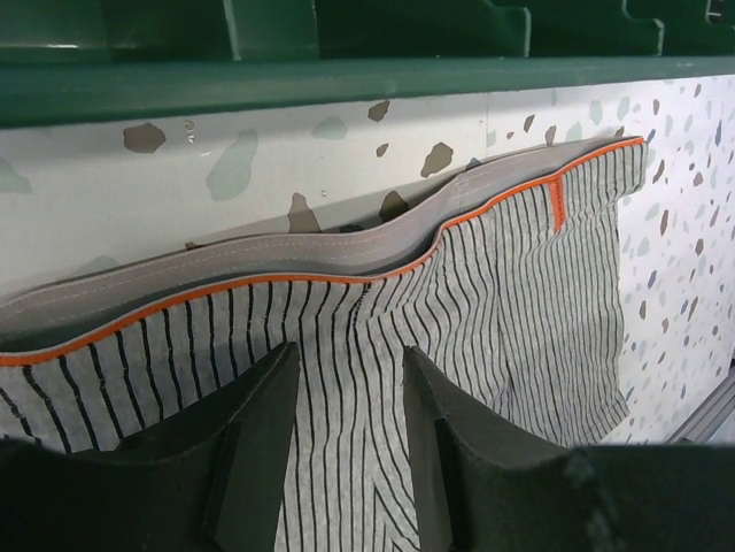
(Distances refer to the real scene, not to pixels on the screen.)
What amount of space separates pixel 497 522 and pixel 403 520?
0.621 ft

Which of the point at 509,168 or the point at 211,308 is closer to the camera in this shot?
the point at 211,308

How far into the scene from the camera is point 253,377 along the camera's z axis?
0.107 m

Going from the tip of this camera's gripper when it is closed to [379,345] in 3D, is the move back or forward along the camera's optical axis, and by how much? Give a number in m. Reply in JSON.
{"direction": "forward", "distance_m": 0.033}

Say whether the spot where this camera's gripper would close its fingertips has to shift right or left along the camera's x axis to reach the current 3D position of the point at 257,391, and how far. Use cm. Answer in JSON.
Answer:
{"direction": "left", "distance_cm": 1.8}

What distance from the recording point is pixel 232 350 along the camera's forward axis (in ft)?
0.471

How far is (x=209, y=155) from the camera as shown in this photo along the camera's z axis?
13.0cm

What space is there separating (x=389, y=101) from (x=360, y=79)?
0.111m

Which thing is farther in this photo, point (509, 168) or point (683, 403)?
point (683, 403)

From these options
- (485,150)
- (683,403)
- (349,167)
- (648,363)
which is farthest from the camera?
(683,403)

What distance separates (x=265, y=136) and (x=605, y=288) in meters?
0.256

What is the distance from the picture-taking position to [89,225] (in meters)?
0.116

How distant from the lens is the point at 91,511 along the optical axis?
4.2 cm

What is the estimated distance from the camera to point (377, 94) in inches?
2.47

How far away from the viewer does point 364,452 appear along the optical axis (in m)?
0.192

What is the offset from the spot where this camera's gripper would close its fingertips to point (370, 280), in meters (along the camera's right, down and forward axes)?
(0.007, -0.024, 0.013)

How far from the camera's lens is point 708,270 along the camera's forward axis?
1.452 ft

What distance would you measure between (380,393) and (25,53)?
0.155 m

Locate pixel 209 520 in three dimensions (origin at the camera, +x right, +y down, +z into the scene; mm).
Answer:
(-24, 34, 64)

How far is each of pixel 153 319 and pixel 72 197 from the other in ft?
0.121

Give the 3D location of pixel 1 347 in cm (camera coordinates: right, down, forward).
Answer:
(-9.1, 1.7, 10.8)

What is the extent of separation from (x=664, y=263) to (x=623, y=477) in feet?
1.313

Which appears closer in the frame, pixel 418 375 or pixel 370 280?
pixel 418 375

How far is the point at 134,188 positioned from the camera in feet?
0.395

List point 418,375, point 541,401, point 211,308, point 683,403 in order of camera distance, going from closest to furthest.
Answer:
1. point 418,375
2. point 211,308
3. point 541,401
4. point 683,403

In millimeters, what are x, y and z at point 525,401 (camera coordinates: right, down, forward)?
(90, 73, 268)

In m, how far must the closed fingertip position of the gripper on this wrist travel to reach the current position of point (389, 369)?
0.043
